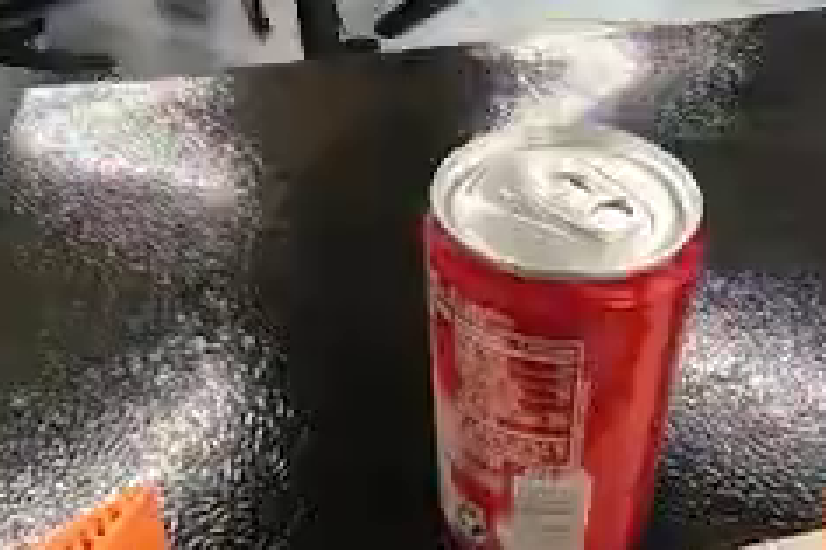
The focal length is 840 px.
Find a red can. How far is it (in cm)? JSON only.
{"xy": [565, 229], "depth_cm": 16.1}
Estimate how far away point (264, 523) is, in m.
0.231
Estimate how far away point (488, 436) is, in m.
0.188
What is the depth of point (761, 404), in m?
0.265
